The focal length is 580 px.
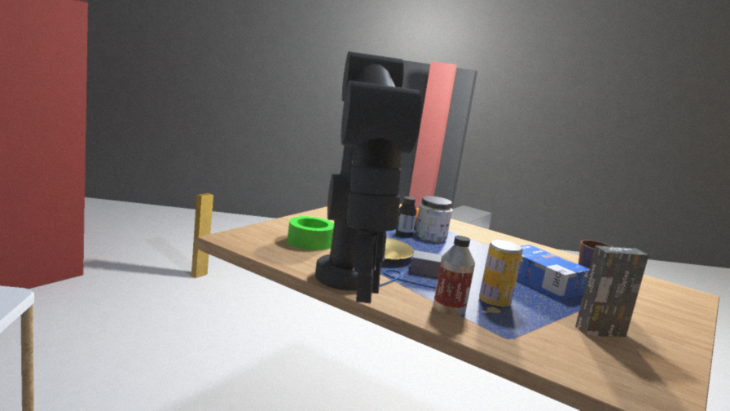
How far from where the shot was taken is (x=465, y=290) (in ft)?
3.522

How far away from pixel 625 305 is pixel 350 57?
2.240 feet

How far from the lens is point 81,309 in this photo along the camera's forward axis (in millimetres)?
2352

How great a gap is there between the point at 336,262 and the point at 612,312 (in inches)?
20.83

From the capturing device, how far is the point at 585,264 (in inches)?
51.16

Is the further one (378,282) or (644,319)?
(644,319)

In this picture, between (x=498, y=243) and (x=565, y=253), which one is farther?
(x=565, y=253)

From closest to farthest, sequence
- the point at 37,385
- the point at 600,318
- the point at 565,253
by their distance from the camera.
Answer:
the point at 600,318 < the point at 565,253 < the point at 37,385

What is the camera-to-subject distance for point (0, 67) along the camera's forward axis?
214.6 centimetres

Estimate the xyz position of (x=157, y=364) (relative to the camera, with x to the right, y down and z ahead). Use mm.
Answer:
(-738, 564, 2049)

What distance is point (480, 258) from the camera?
1.434 metres

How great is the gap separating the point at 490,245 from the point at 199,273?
1994mm

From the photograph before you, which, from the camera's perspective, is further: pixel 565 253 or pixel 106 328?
pixel 106 328

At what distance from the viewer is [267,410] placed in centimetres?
187.9

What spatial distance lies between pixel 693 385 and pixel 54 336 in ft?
6.800

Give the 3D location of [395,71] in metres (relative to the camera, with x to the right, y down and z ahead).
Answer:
(0.055, -0.240, 1.033)

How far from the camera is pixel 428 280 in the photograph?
1239 mm

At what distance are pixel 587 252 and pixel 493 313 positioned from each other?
12.82 inches

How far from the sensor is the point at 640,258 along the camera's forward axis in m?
1.051

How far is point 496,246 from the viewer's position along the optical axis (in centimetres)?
112.5

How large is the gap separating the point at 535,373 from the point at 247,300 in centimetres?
192.5

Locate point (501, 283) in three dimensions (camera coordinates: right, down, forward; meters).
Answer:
(0.267, 0.152, 1.128)

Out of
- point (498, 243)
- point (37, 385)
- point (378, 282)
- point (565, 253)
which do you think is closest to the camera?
point (378, 282)
